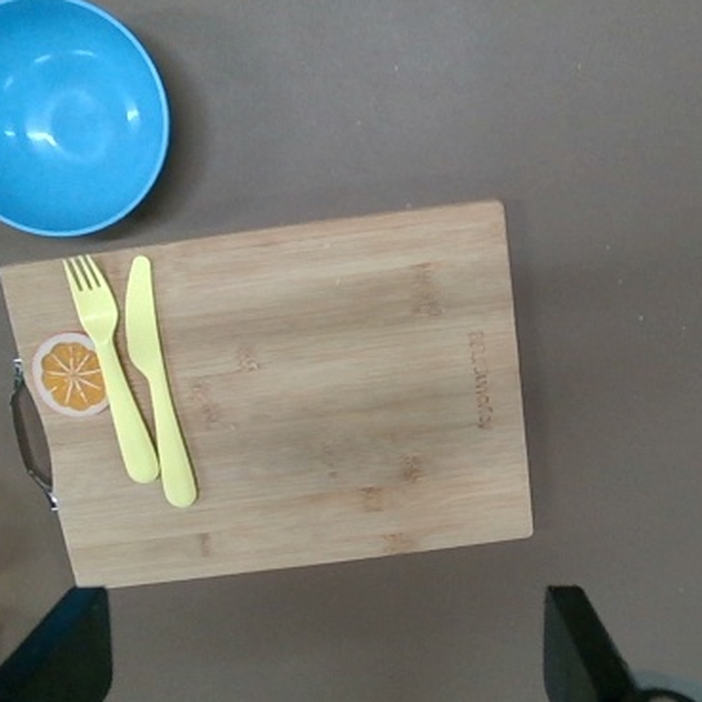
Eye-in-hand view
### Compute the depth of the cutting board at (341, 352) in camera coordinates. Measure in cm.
48.9 centimetres.

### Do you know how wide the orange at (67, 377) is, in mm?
47 millimetres.

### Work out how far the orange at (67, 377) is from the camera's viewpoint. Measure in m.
0.487 metres.

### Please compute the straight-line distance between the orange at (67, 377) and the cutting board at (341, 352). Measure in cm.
18.2 centimetres.

